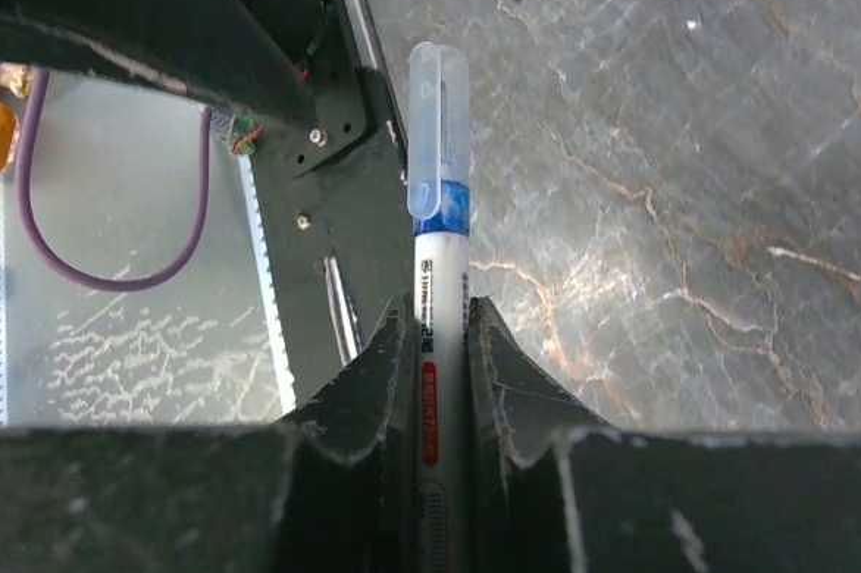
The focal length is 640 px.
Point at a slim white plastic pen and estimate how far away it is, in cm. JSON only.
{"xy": [437, 200], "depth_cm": 12.9}
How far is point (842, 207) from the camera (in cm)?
24.4
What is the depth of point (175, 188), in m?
0.482
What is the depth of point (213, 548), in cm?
3.1
